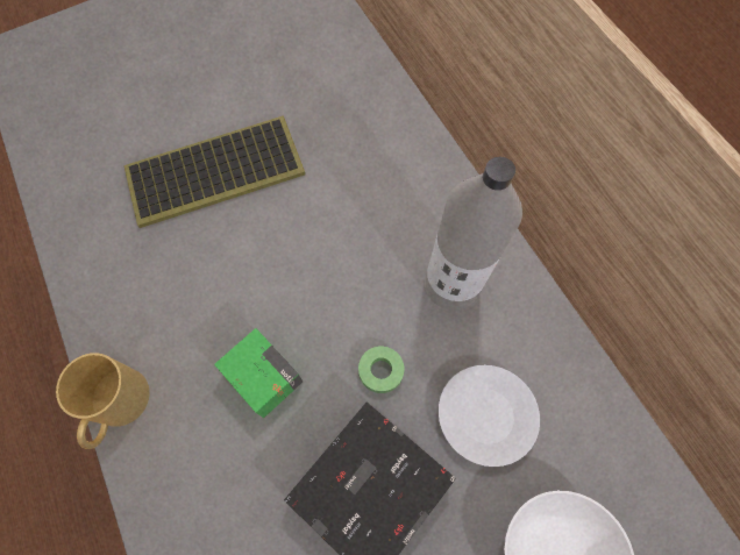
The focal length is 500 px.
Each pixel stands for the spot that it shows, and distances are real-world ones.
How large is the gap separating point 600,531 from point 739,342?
30.6 centimetres

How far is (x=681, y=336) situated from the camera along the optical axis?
30.76 inches

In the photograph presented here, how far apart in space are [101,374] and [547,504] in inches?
26.04

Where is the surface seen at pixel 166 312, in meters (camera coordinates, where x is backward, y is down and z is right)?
(-0.792, 0.057, -0.328)

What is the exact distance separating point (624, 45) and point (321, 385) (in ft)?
1.979

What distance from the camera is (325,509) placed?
24.80 inches

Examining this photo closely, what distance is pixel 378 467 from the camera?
651 mm

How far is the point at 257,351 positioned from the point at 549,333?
0.441 metres

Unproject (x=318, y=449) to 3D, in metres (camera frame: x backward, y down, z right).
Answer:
(-0.713, 0.249, -0.076)

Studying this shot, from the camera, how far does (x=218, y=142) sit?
0.901 metres

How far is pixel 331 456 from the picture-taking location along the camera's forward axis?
655 mm

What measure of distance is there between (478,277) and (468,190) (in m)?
0.153

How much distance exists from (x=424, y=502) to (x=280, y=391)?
0.239 meters

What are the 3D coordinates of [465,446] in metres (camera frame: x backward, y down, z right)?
(-0.705, 0.237, 0.133)

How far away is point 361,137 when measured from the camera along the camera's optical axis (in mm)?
926

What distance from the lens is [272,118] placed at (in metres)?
0.943

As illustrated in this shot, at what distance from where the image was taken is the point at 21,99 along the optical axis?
0.961 metres

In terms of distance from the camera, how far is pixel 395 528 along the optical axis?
0.622 m
